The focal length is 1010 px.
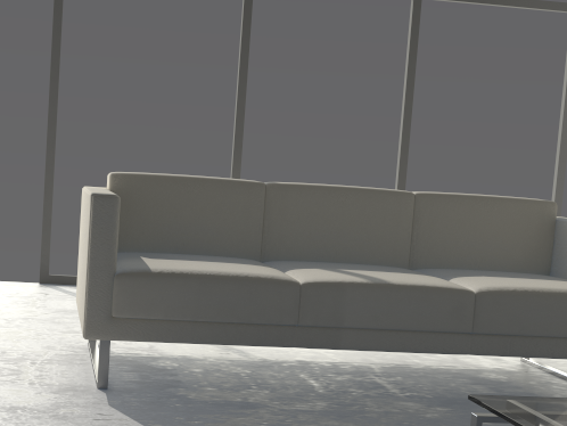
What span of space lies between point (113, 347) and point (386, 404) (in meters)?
1.11

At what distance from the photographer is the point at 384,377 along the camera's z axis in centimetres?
356

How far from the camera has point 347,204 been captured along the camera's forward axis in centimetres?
375

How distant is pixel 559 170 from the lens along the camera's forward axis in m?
6.07

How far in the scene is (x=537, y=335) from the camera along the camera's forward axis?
329 centimetres

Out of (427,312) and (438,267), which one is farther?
(438,267)

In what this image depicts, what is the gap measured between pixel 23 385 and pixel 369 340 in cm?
108

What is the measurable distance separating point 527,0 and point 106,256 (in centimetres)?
379

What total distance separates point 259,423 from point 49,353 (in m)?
1.06

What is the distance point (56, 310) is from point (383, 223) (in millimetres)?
1626

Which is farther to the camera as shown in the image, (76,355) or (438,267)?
(438,267)

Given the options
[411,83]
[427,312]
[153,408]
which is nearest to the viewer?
[153,408]

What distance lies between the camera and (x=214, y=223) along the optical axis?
364 centimetres

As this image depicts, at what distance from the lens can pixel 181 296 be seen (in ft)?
9.90

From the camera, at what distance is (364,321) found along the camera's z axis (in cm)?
315

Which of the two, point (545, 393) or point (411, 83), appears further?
point (411, 83)

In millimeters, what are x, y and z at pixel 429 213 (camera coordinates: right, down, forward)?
(541, 5, 3829)

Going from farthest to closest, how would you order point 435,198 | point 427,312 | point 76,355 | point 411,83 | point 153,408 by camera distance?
point 411,83
point 435,198
point 76,355
point 427,312
point 153,408

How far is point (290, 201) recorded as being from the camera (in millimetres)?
3703

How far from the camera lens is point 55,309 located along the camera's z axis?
455 cm

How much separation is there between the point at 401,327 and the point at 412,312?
0.06m

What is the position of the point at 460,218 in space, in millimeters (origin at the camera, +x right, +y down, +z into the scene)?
(657, 22, 3852)

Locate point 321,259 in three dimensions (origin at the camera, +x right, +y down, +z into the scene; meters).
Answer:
(0.14, 0.17, 3.74)
